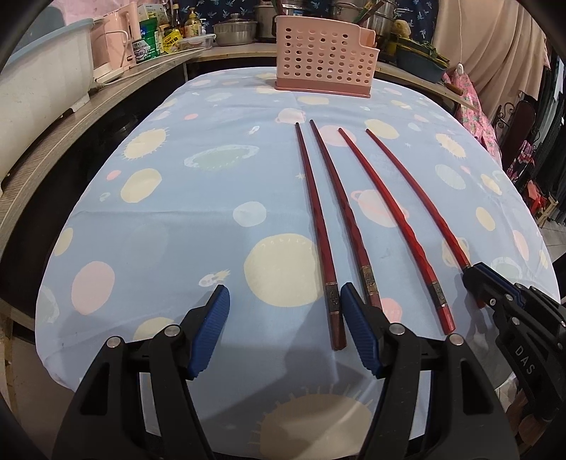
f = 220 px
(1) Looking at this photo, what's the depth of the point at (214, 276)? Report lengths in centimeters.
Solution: About 12.9 cm from the camera.
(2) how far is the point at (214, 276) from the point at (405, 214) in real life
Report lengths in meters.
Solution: About 0.157 m, straight-line.
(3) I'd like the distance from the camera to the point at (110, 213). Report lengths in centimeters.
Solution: Approximately 15.5 cm.
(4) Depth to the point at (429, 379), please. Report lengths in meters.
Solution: I'd estimate 0.087 m.
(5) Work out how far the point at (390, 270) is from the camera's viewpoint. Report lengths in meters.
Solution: 0.134 m or so.
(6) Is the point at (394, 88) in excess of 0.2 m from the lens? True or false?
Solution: True.
